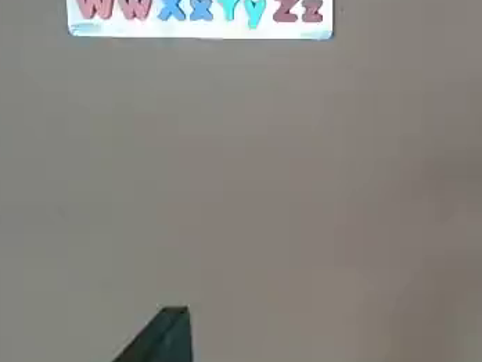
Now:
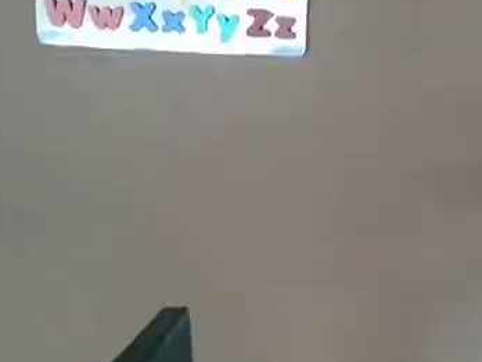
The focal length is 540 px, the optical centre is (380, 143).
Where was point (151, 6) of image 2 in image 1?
out of view
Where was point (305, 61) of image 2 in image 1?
[333, 44]
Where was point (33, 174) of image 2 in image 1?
[70, 165]
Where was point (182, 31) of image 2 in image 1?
[209, 18]
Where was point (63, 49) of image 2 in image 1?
[93, 40]
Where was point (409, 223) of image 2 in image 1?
[441, 203]
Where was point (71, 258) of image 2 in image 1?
[109, 247]
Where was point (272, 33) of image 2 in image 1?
[298, 17]
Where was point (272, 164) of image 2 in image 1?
[302, 147]
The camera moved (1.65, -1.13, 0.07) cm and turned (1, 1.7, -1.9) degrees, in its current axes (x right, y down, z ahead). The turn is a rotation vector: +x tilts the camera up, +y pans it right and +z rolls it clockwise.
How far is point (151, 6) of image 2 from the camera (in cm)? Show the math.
In image 1: out of view, so can't triangulate
Depth ~ 59.8 cm
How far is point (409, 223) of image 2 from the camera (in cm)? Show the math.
In image 1: (441, 203)
Lens distortion: small
Without the rotation = (441, 203) rotated by (-1, -1.7, 1.9) degrees = (423, 214)
Shift in x = 423 - 409 = 14 px
Pixels from centre = 423 - 380 = 43 px
Depth = (focal length * move right - pixels from centre * move ahead) / shift = (540 * 1.65 - 43 * 0.07) / 14 = (891 - 3.01) / 14 = 887.99 / 14 = 63.4 cm
